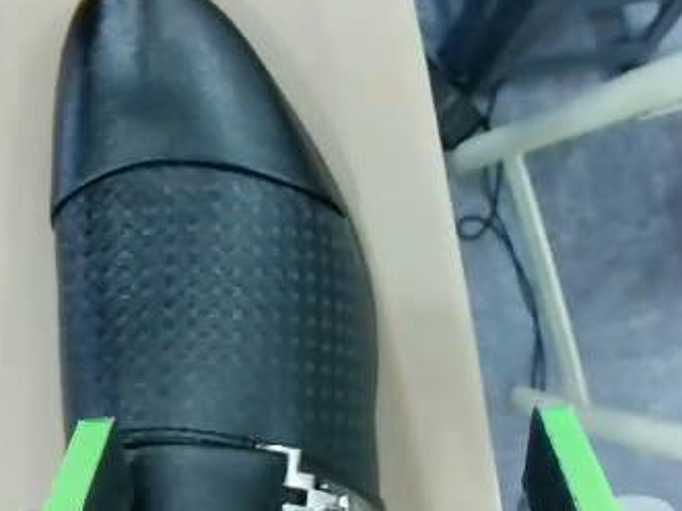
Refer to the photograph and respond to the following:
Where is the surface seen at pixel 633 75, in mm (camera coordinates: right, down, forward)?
(282, -170, 670)

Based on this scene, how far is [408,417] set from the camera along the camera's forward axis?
0.795 ft

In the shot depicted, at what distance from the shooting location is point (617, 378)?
3.677 feet

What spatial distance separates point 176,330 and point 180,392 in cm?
1.7

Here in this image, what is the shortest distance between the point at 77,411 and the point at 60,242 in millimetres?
50

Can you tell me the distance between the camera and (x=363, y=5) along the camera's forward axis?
0.765ft

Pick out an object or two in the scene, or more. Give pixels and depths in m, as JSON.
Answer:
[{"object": "small silver buckle", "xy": [322, 497], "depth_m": 0.172}]

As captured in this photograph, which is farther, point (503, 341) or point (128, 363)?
point (503, 341)

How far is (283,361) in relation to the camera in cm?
18.8

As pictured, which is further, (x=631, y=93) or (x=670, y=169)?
(x=670, y=169)

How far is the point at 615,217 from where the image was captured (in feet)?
3.636

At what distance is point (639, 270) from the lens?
1109 mm

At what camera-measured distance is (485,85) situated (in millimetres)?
1056

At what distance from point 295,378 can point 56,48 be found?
0.144 meters

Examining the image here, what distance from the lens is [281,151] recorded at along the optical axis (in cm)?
20.8

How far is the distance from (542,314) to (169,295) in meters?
1.012

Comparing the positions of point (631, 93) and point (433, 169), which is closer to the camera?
point (433, 169)

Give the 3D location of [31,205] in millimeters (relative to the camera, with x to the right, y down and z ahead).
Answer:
(-107, -17, 245)
